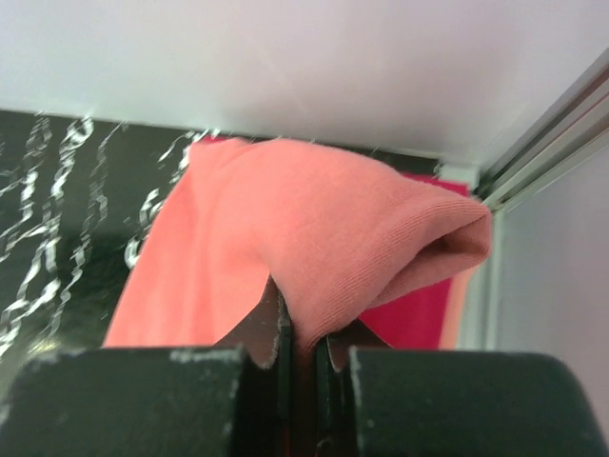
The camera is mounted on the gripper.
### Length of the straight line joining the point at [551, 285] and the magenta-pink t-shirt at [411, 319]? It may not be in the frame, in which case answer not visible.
99 millimeters

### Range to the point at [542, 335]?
259 millimeters

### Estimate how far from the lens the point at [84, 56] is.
285 millimeters

